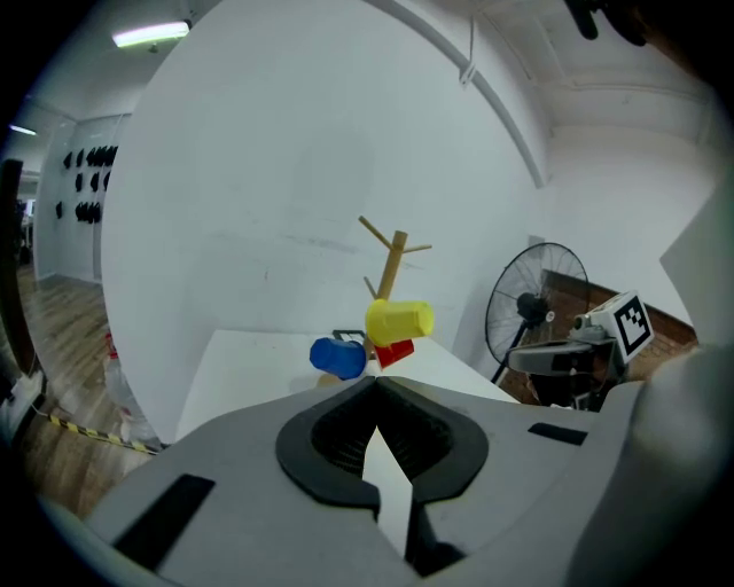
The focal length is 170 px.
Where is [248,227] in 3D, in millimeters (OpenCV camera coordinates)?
(-308, -166, 367)

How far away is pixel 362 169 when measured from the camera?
1.465 feet

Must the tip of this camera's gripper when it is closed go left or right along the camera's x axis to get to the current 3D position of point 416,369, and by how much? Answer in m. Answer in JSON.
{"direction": "right", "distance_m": 0.133}

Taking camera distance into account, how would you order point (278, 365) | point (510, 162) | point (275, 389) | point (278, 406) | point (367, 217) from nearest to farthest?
point (278, 406) < point (275, 389) < point (278, 365) < point (367, 217) < point (510, 162)

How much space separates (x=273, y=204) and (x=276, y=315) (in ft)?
1.01

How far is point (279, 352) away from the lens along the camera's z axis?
402 mm

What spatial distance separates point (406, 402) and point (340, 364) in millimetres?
202

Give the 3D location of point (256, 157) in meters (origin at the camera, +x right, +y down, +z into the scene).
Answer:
(-0.284, -0.336, 0.316)

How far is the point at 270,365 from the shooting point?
34.9 centimetres

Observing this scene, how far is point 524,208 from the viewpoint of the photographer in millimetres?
1004

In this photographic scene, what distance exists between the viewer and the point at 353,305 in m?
0.58

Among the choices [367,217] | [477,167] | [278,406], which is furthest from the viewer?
[477,167]

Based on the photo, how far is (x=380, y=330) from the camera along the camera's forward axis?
231 millimetres

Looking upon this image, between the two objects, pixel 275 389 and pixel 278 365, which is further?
pixel 278 365

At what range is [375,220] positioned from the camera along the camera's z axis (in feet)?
1.71

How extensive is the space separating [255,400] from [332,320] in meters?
0.34

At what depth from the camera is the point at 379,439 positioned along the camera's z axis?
25.3 cm

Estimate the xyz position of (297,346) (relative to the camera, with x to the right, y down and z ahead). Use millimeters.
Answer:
(-205, 149, 451)

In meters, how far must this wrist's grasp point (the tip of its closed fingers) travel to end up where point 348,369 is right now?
0.18

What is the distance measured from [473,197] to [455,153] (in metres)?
0.22

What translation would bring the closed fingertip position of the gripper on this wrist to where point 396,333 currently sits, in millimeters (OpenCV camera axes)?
(25, -1, 112)

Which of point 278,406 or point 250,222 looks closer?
point 278,406

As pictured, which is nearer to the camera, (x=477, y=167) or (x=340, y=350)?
(x=340, y=350)

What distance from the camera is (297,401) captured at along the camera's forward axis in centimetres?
6.8

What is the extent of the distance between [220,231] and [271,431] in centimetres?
48.8

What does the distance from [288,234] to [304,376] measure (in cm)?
35.7

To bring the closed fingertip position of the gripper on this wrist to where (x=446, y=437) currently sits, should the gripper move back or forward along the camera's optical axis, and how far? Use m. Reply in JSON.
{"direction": "back", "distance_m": 0.062}
